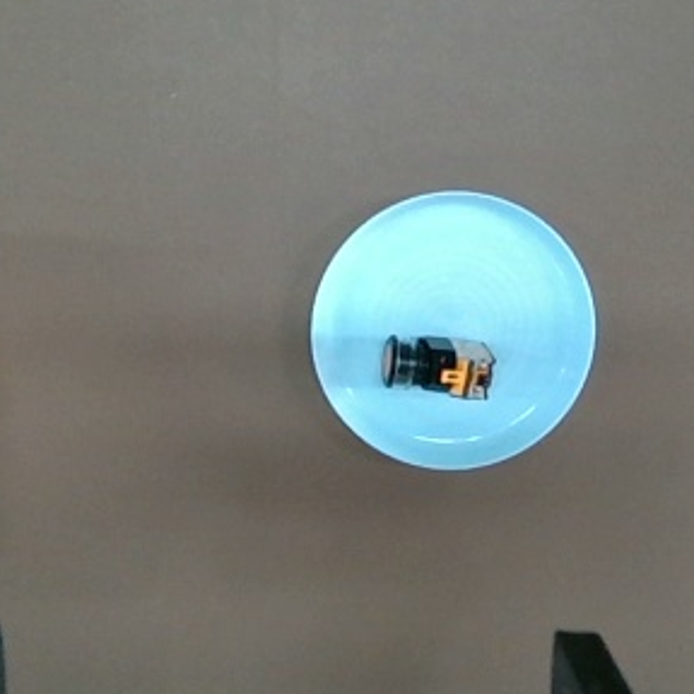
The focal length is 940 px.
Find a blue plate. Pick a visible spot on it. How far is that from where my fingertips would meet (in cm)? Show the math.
Where the fingertips would meet: pixel (286, 654), depth: about 16.4 cm
Blue plate: pixel (456, 263), depth: about 61.7 cm
Forward = object depth - fingertip depth = 61.7 - 16.4 = 45.3 cm
Right of the fingertips: about 8.3 cm
Down from the fingertips: about -9.3 cm
Distance = sqrt(forward^2 + right^2 + down^2) = sqrt(45.3^2 + 8.3^2 + (-9.3)^2) = 47.0 cm
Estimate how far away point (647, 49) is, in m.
0.59
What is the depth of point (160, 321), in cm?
62.7
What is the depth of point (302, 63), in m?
0.60
